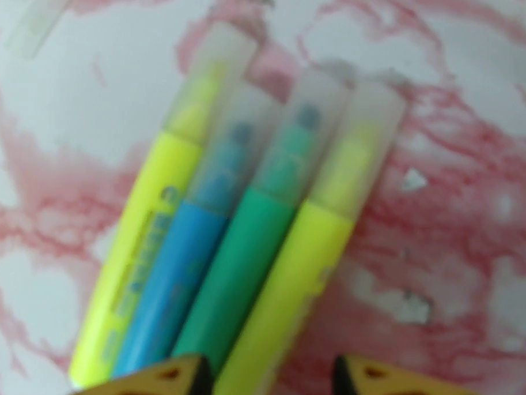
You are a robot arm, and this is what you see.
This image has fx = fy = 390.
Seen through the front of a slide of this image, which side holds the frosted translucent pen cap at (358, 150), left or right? Right
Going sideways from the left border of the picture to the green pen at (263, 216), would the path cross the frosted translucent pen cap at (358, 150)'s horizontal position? No
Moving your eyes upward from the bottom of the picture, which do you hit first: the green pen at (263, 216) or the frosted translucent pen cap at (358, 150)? The green pen
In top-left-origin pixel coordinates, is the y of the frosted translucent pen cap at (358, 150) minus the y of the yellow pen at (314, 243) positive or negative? Negative
